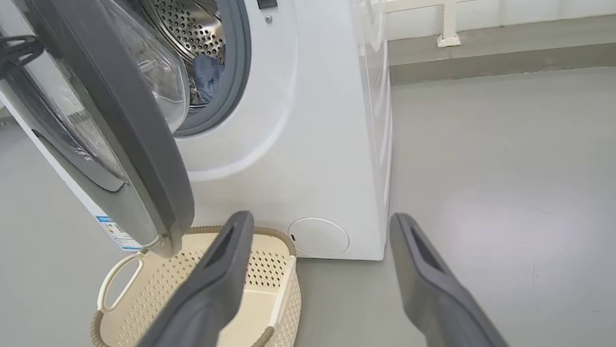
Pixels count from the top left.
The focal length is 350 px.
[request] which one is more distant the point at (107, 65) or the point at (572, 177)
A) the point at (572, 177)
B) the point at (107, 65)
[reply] A) the point at (572, 177)
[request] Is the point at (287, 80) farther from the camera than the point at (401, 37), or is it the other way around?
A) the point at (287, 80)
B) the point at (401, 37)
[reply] B) the point at (401, 37)
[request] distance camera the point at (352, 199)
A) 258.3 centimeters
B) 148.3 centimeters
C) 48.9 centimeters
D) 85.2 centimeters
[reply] C) 48.9 centimeters
